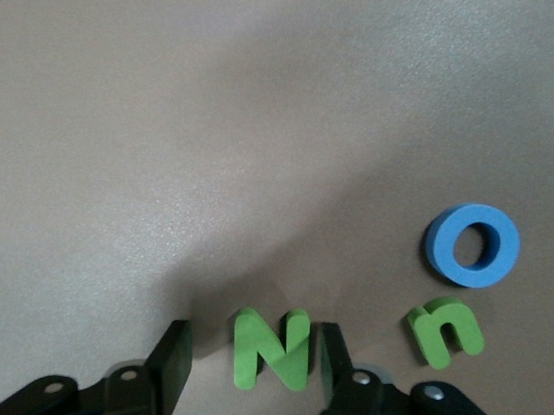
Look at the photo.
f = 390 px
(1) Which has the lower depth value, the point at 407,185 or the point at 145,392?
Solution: The point at 145,392
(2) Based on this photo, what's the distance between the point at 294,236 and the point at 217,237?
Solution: 3.1 centimeters
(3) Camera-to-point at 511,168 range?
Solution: 15.1 centimeters
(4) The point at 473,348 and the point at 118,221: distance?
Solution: 14.9 centimeters
